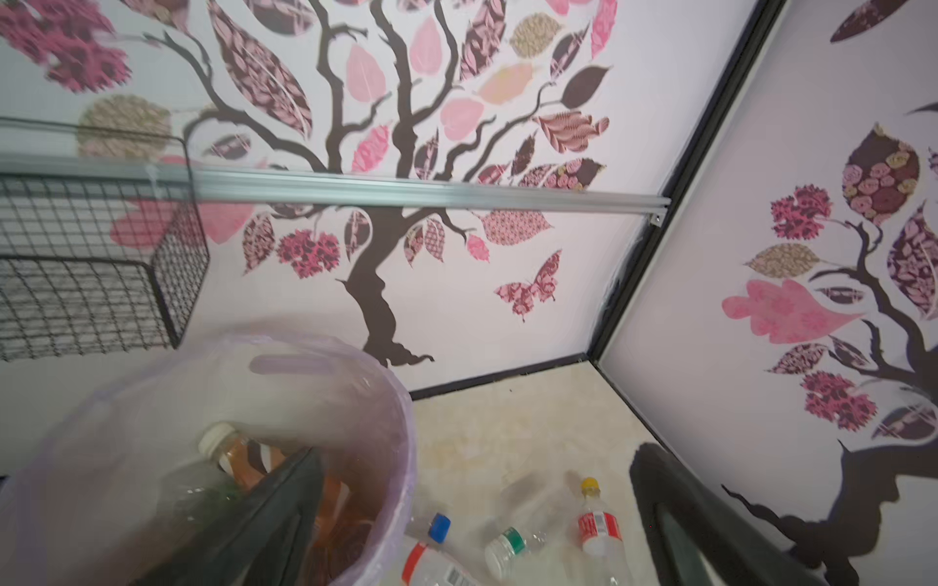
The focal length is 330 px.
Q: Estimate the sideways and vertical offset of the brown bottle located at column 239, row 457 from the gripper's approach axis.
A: 247mm to the left; 226mm down
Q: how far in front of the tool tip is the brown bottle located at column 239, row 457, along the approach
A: Approximately 172mm
